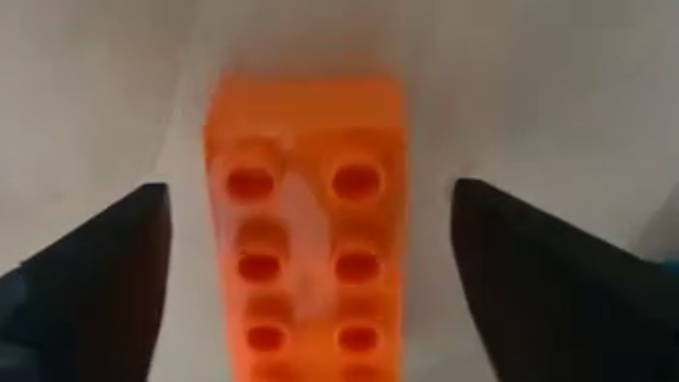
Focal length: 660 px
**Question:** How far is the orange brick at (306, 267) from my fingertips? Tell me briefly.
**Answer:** The orange brick at (306, 267) lies roughly 0.008 m from the fingertips.

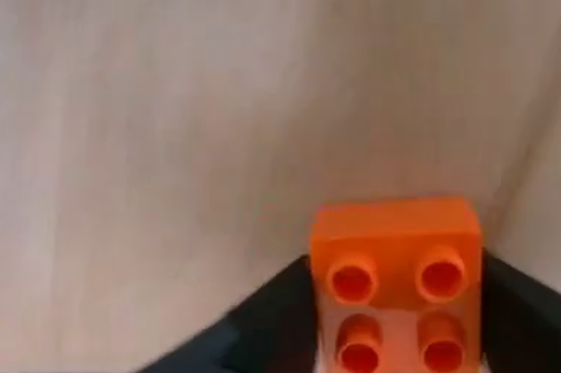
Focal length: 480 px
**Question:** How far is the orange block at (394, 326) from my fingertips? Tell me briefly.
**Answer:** The orange block at (394, 326) lies roughly 0.018 m from the fingertips.

